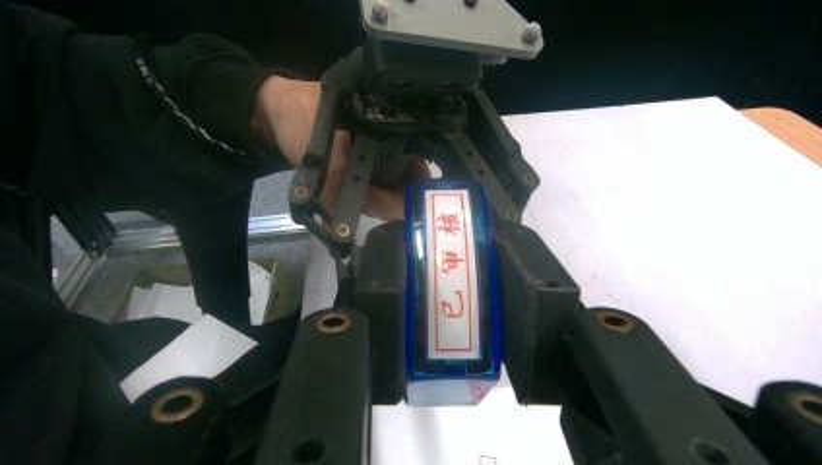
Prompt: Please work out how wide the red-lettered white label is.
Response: Probably around 10 mm.

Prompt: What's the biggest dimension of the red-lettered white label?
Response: Looks like 36 mm.

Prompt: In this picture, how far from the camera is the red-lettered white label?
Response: It's 91 mm away.

